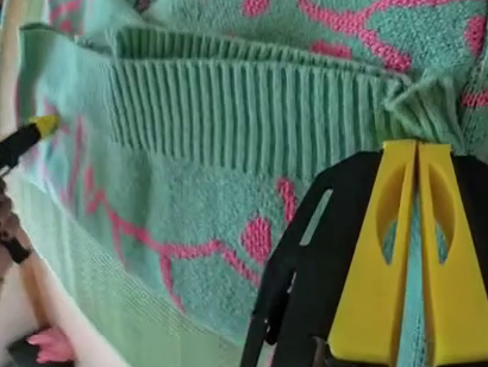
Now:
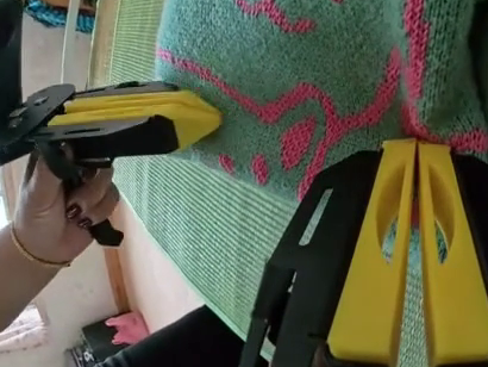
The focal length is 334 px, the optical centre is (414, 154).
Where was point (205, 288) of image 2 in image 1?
out of view
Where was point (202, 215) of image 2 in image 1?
[141, 322]
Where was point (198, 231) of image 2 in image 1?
[138, 333]
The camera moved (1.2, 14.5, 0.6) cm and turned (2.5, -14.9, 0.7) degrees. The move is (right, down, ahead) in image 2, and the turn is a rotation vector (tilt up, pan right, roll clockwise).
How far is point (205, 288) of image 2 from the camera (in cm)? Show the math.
Same point in image 1: out of view, so can't triangulate
Estimated depth ≈ 35.6 cm
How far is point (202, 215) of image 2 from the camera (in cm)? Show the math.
Same point in image 1: (141, 322)
Lens distortion: too large to triangulate
Estimated depth ≈ 34.7 cm
